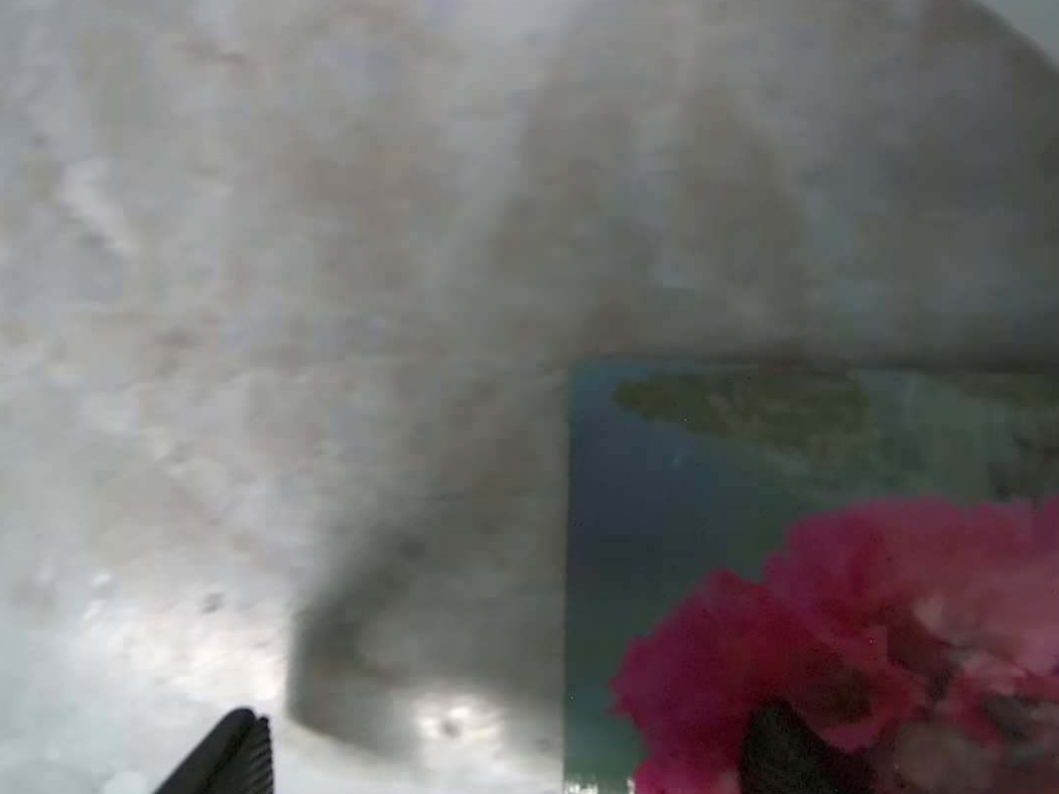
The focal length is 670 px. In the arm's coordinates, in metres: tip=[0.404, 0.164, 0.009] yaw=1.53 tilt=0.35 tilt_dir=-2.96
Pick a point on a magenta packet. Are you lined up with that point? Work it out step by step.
Magenta packet: at (965, 649)
Spot straight below the gripper: (496, 720)
Gap right in the image ≈ 0.061 m
Gap up in the image ≈ 0.018 m
Image right, in the arm's axes = (cos(yaw), sin(yaw)) = (cos(1.53), sin(1.53)) = (0.041, 0.999)
Image up, in the arm's axes = (-sin(yaw), cos(yaw)) = (-0.999, 0.041)
Move = gap right * image right + gap up * image up = 0.061 * (0.041, 0.999) + 0.018 * (-0.999, 0.041) = (-0.015, 0.062) m
Goal = tip + move = (0.404, 0.164) + (-0.015, 0.062) = (0.389, 0.226) m
Length of the move = sqrt((-0.015)^2 + 0.062^2) = 0.064 m
Lined up (within 0.02 m)? 0.064 >= 0.02, so no
